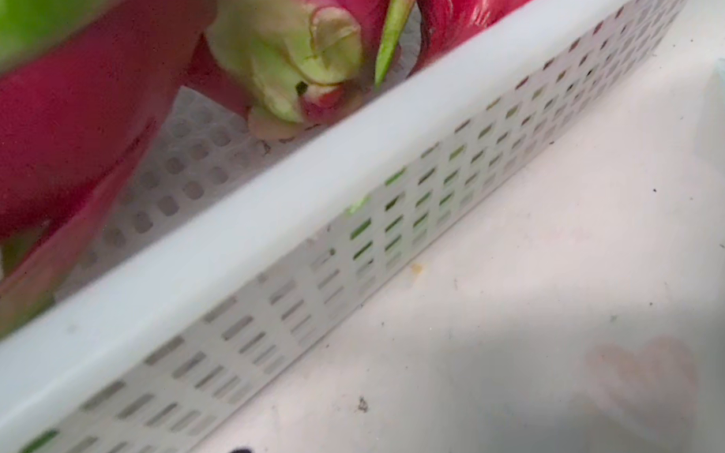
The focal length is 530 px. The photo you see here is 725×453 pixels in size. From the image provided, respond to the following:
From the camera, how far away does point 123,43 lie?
0.379 feet

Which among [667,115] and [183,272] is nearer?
[183,272]

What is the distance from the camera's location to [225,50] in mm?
172

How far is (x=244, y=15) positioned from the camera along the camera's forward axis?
165 mm

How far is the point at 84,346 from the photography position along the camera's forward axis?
0.084 m

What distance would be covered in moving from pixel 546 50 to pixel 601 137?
5.25 inches

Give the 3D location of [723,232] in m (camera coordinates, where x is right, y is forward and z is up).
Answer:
(0.139, 0.181, -0.004)

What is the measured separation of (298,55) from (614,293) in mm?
131

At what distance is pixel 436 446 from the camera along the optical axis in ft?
0.557

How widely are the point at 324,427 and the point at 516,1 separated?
14.0 cm

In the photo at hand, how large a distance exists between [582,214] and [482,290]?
0.051 meters

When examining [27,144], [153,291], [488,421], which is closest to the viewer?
[153,291]

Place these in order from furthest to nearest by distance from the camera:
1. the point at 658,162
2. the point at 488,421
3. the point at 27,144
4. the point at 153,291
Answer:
1. the point at 658,162
2. the point at 488,421
3. the point at 27,144
4. the point at 153,291

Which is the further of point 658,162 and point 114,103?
point 658,162

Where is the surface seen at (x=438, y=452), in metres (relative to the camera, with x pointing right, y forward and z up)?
(0.025, 0.169, -0.063)

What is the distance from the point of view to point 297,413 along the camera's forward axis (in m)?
0.185

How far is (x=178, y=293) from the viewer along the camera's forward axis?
0.086 metres

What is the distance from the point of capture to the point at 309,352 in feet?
0.638

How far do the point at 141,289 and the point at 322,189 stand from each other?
2.7 cm

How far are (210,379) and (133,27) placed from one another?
0.249 ft

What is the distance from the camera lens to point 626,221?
193mm

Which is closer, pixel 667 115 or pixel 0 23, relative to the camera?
pixel 0 23

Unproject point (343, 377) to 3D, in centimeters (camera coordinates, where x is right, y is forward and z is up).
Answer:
(-0.4, 18.7, -4.5)
